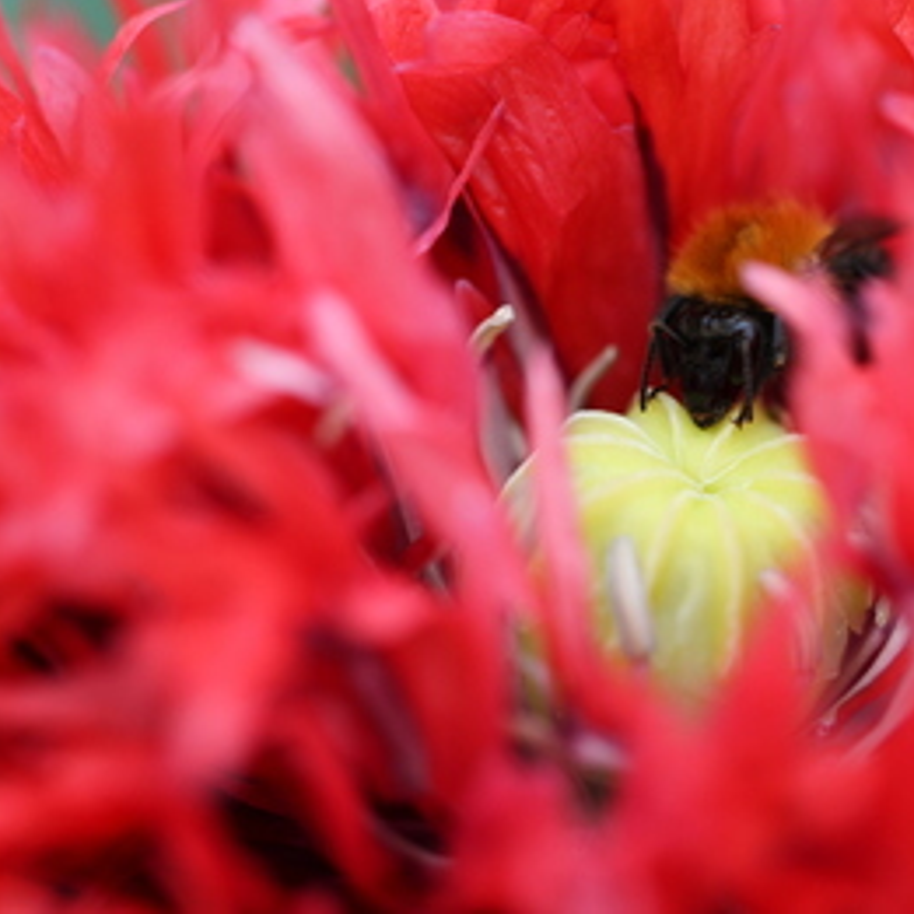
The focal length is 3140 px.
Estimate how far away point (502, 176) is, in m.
0.16
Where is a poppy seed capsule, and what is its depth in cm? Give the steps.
Pixel: (695, 537)
Endpoints: (565, 428), (838, 656)
Apparent size = √((838 - 565)² + (656 - 428)²) = 356 px
Real size ≈ 1.7 cm
Depth = focal length × real size / apparent size = 3140 × 1.7 / 356 = 15.0 cm
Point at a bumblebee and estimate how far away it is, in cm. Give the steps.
Pixel: (737, 323)
Endpoints: (642, 407), (880, 218)
Apparent size = √((880 - 642)² + (407 - 218)²) = 304 px
Real size ≈ 1.6 cm
Depth = focal length × real size / apparent size = 3140 × 1.6 / 304 = 16.5 cm
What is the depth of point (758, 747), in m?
0.12
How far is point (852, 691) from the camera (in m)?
0.15
